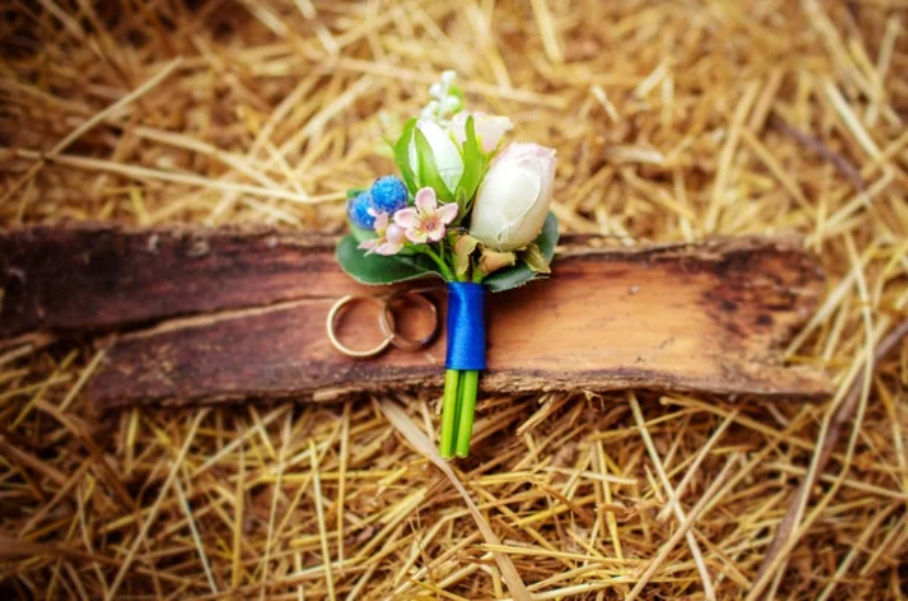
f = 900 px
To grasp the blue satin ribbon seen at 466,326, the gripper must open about 1.2 cm.
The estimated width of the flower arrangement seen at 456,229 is 6.4 cm.
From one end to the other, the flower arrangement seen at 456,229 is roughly 11.9 cm.
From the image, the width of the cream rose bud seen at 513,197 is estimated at 2.2 cm.
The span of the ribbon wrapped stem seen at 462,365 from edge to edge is 1.3 cm.
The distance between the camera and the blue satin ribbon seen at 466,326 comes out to 28.8 cm.
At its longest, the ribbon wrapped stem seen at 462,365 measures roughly 5.6 cm.
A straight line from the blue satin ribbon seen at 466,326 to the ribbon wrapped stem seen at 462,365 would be 1.3 cm long.
